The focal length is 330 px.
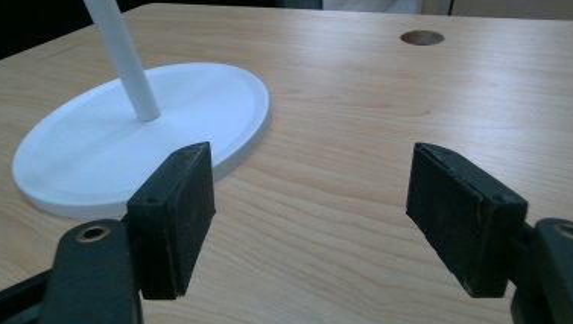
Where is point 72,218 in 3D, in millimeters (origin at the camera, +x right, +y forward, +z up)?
(-139, 216, -36)

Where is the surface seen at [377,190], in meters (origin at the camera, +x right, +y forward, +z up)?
(0.057, 0.204, -0.018)

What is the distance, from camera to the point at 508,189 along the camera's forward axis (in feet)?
0.240

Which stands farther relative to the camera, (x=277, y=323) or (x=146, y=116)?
(x=146, y=116)

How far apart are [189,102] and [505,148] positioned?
0.254 metres

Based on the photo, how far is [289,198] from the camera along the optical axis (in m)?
0.208

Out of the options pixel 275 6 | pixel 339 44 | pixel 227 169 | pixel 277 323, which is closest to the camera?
pixel 277 323

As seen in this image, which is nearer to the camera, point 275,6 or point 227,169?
point 227,169

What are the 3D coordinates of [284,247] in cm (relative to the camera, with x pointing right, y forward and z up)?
(-0.1, 18.1, -4.6)

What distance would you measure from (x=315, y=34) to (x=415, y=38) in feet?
0.408

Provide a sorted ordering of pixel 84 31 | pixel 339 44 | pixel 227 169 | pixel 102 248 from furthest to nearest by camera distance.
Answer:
pixel 84 31 > pixel 339 44 > pixel 227 169 > pixel 102 248

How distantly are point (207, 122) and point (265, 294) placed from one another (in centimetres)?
15.4

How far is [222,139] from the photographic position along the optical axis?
248mm

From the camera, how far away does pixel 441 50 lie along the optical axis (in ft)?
1.144

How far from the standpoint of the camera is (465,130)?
0.790 ft

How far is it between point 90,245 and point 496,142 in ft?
0.812

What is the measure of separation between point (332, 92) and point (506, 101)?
144 millimetres

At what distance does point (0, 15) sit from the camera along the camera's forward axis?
96.4 centimetres

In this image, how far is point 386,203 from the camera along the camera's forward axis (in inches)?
7.74

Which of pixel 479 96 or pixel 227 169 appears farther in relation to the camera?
pixel 479 96

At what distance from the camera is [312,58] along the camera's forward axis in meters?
0.367

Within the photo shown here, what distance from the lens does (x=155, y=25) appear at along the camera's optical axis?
535 millimetres

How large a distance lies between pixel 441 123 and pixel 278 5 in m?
1.463
